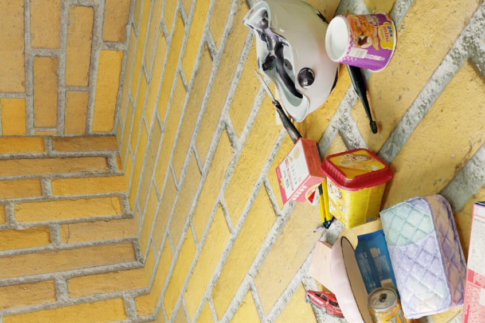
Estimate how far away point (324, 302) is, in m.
1.173
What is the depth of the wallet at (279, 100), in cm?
134.2
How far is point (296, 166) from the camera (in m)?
1.210
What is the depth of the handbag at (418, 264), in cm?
88.0
